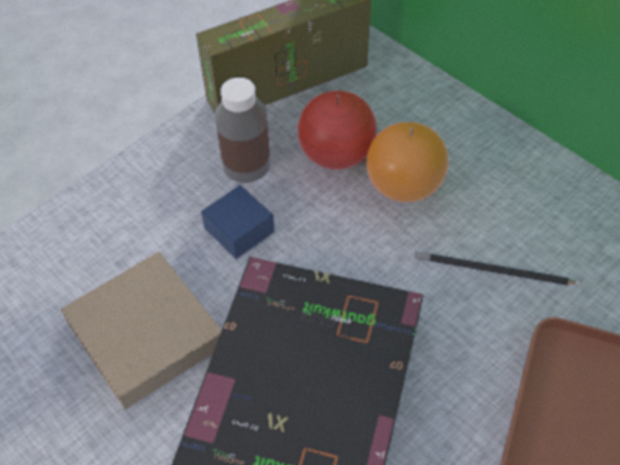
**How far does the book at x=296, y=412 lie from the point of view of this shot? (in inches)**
24.6 inches

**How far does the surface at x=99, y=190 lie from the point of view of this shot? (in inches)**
31.8 inches

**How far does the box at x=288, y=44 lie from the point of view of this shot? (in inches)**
32.4 inches

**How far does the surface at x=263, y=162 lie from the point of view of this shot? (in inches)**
31.4 inches

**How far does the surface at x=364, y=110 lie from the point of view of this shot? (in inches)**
30.6 inches

